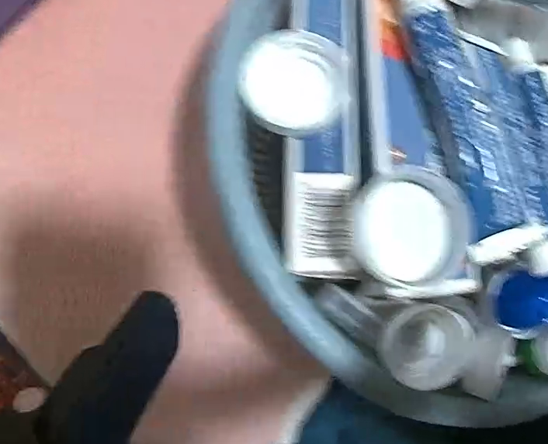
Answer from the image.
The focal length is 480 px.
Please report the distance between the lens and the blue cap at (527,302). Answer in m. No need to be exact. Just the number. 0.16
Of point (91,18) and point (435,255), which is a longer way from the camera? point (91,18)
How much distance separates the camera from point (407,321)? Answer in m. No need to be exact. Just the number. 0.16
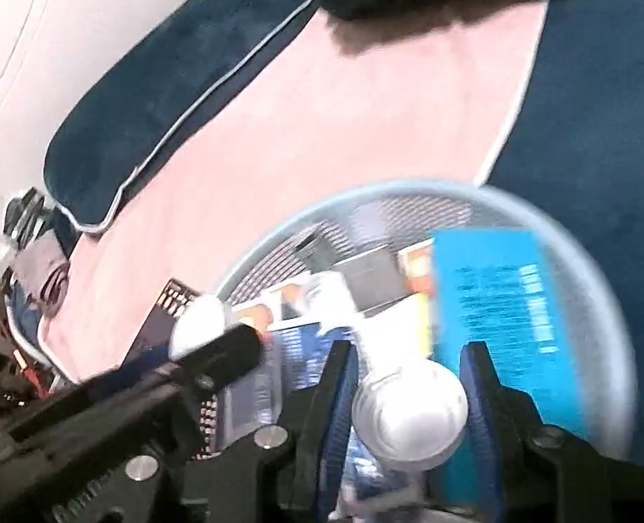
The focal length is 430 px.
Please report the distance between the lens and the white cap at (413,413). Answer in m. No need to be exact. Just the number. 0.11
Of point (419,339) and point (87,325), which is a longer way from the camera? point (87,325)
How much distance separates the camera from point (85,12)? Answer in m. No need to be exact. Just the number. 0.73
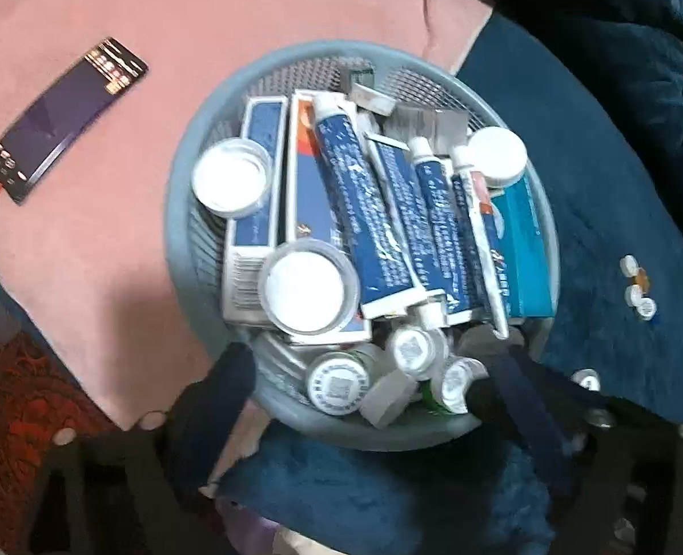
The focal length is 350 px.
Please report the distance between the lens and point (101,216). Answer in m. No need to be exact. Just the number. 0.20
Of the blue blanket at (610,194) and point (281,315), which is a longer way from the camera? blue blanket at (610,194)
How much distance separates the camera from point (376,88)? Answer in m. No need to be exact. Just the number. 0.23
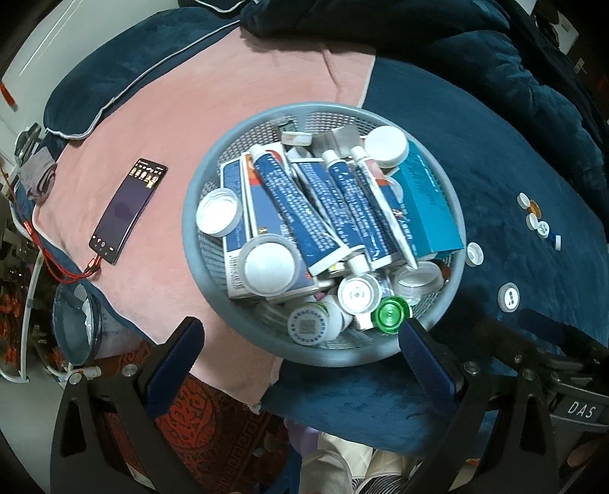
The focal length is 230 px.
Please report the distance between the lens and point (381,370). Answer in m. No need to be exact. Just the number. 0.21
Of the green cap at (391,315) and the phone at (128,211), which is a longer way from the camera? phone
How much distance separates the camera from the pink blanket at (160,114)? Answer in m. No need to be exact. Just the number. 0.30
